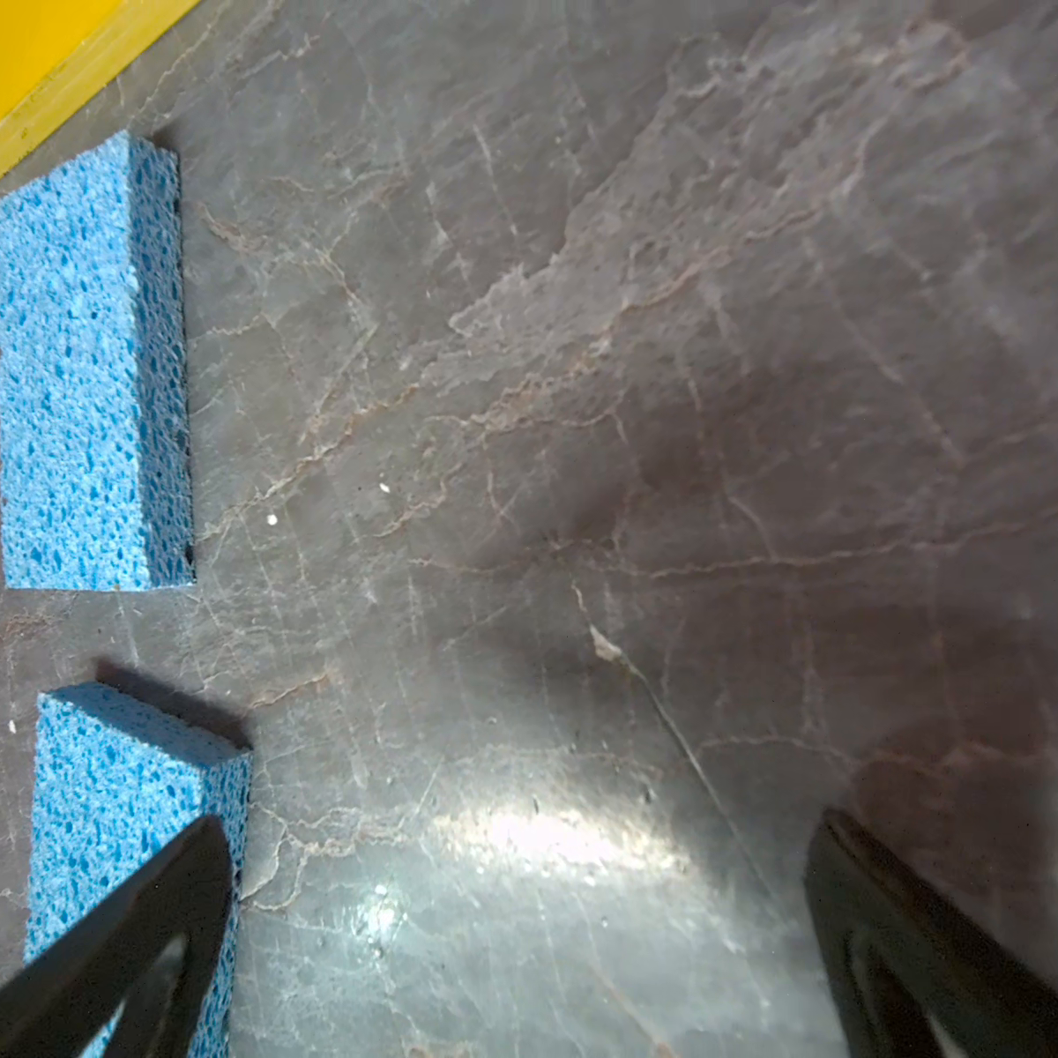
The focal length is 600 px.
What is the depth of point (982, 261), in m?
0.091
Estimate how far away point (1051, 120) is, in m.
0.087
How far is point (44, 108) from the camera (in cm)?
19.5
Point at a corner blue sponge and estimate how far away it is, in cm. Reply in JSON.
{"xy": [94, 479], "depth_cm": 17.1}
